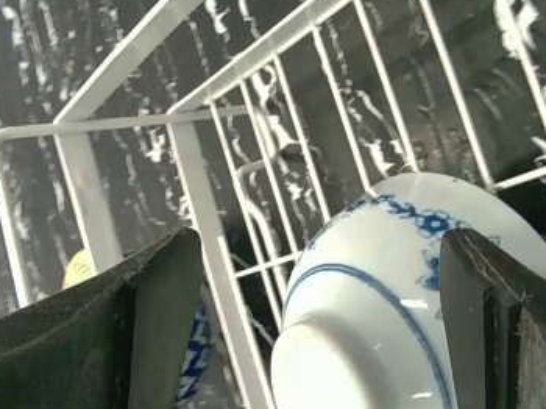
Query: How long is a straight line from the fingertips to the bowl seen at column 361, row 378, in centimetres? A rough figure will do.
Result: about 4 cm
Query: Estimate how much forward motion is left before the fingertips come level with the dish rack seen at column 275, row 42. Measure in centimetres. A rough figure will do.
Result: about 12 cm
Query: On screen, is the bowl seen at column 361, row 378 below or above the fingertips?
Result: below
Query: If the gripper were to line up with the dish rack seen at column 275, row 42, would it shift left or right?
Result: left
